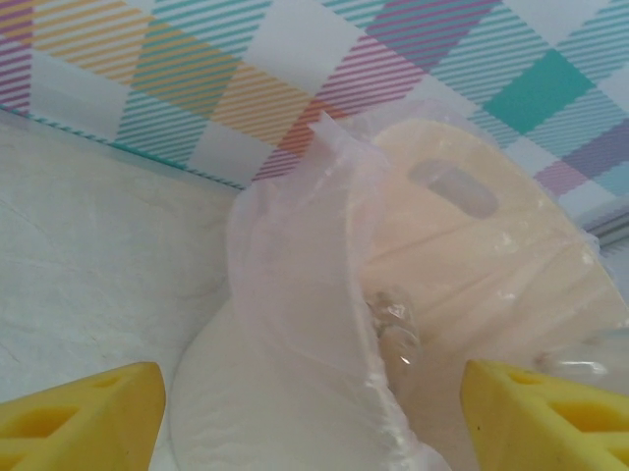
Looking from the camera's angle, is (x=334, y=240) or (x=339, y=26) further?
(x=339, y=26)

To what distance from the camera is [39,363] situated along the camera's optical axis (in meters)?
0.32

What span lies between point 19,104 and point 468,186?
46.0 centimetres

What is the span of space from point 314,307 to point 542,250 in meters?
0.24

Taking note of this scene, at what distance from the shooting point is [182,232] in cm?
44.5

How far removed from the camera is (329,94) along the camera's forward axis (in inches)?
16.64

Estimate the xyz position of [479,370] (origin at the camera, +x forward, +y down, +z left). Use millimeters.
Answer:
(85, 30, -38)

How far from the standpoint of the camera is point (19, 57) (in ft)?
1.20

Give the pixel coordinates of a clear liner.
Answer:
[296, 285]

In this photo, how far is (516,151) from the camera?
511 millimetres

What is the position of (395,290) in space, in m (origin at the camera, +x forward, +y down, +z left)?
(0.375, 0.053, -0.084)

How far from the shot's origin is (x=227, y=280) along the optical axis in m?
0.45

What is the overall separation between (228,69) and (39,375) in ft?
1.07

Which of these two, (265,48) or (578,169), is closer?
(265,48)

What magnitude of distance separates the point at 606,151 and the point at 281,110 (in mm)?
446

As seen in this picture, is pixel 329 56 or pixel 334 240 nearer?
pixel 334 240

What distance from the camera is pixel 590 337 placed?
0.29m

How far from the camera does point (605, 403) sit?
69 mm
